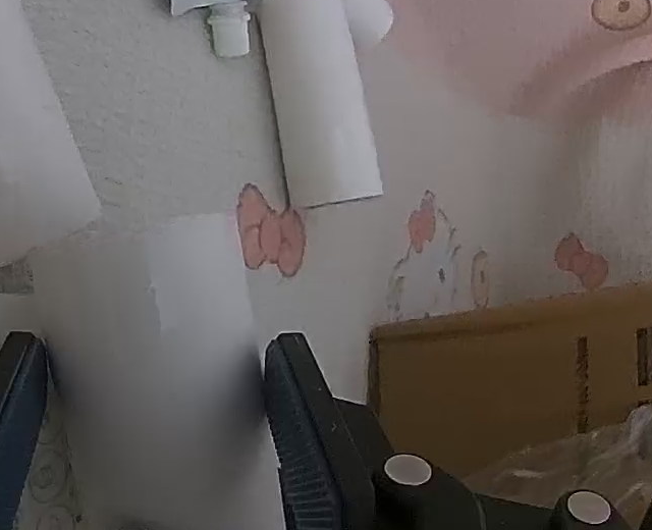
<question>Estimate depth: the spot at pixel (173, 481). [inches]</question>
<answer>4.1</answer>
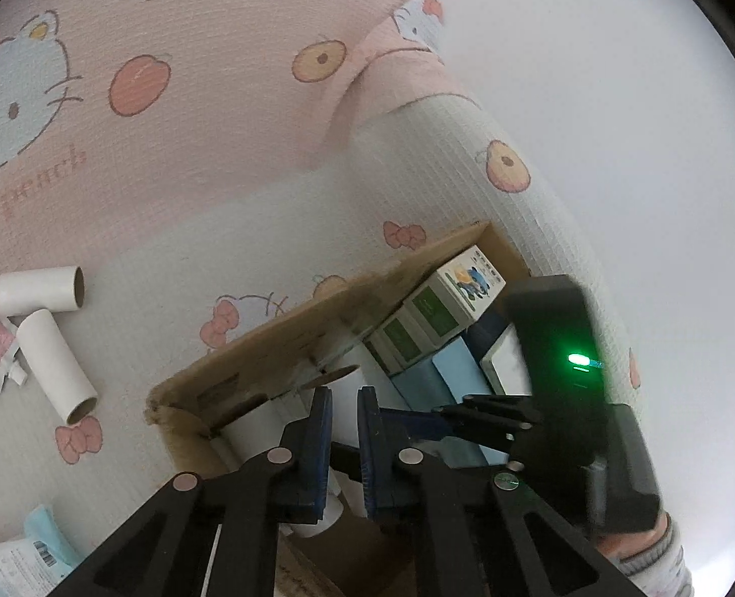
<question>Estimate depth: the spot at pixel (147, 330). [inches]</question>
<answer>9.1</answer>
